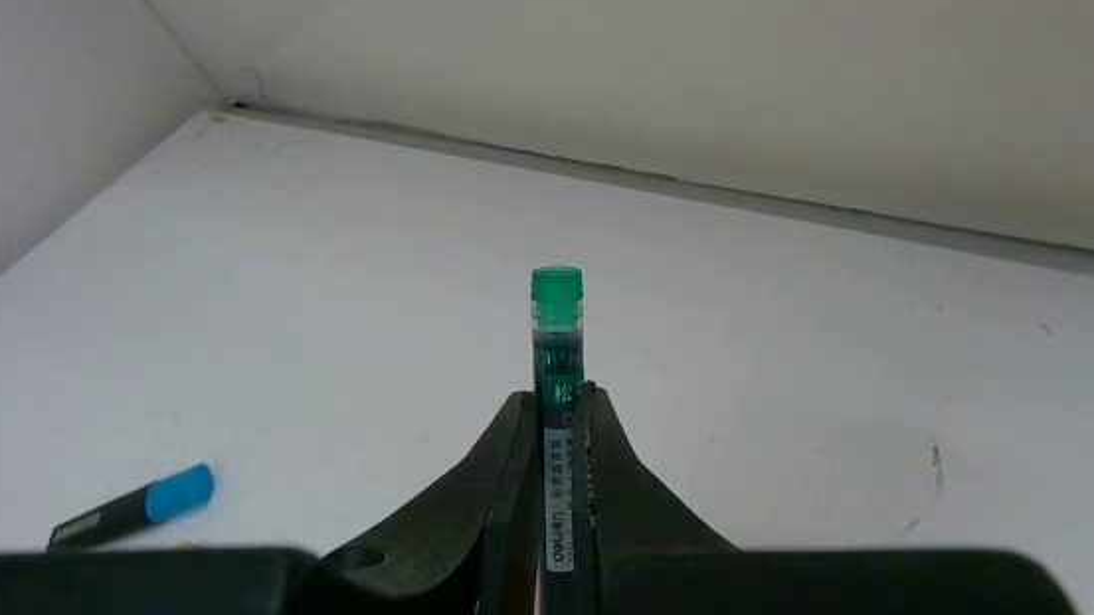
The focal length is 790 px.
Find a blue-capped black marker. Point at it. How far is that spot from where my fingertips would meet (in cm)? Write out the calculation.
Where the fingertips would meet: pixel (563, 407), depth ≈ 14.9 cm
Blue-capped black marker: pixel (184, 489), depth ≈ 44.4 cm
Forward = object depth - fingertip depth = 44.4 - 14.9 = 29.5 cm
Right of the fingertips ≈ -22.7 cm
Down from the fingertips ≈ 8.6 cm
Distance = √(forward² + right² + down²) = √(29.5² + (-22.7)² + 8.6²) = 38.2 cm
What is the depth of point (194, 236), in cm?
67.4
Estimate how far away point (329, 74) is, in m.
0.704
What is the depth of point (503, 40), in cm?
52.4
